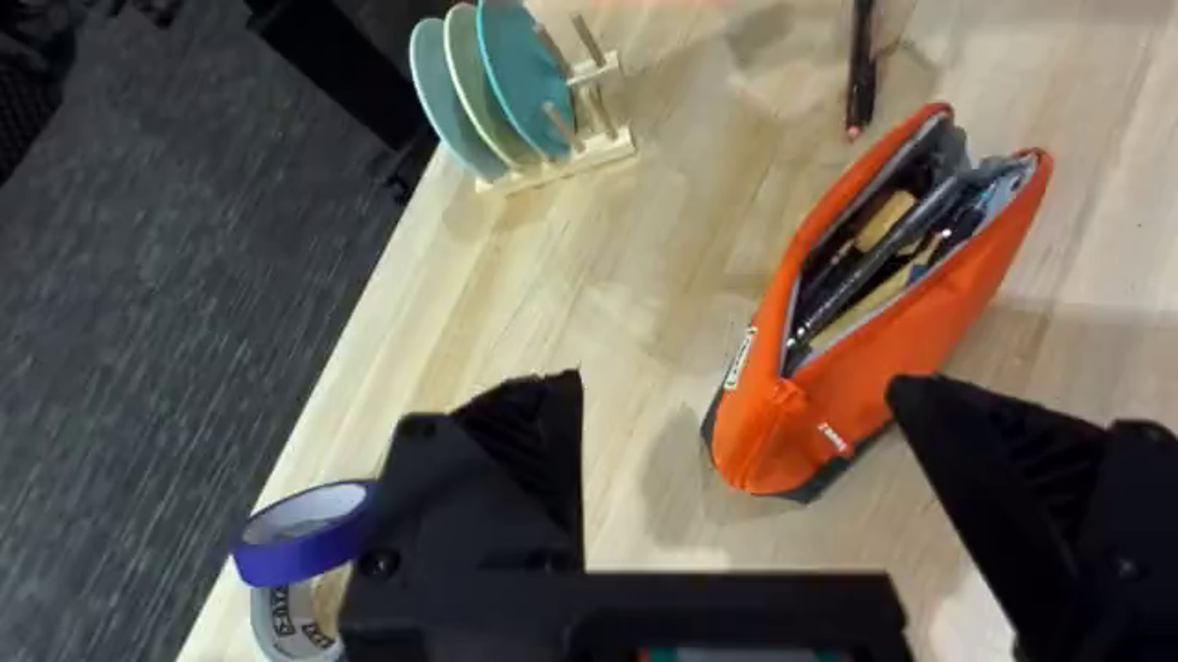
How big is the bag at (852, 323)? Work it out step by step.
True size: about 22.3 cm
Edges: (738, 486), (966, 161)
Size in pixels = sqrt((966 - 738)^2 + (486 - 161)^2) = 397 px
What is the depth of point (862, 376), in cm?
32.4
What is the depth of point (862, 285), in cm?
37.5
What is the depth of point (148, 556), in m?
1.693
